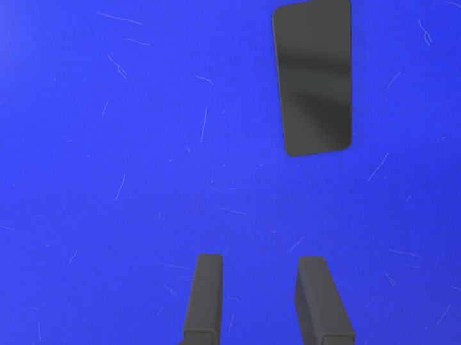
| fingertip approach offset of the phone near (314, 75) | 23.9cm |
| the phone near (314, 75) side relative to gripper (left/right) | right |
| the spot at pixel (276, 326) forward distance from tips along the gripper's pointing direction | 25.2cm |
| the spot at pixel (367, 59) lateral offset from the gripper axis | 12.7cm to the right |
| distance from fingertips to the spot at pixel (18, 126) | 37.2cm |
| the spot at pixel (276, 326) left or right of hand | right |
